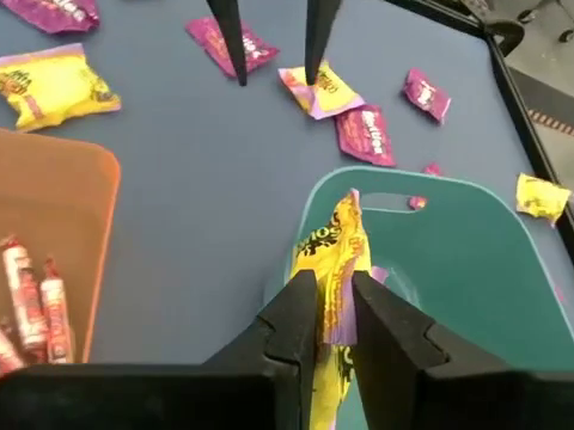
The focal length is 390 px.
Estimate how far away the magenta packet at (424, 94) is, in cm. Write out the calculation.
Real span ≈ 7.2 cm
Edge pixels: (407, 79), (446, 112)
Apparent span = √((446 − 407)² + (112 − 79)²) = 51 px
Distance = focal length × real span ÷ apparent span = 390 × 7.2 ÷ 51 = 55.1 cm
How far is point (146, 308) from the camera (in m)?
0.27
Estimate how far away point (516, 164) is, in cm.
55.4
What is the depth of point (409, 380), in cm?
6.2
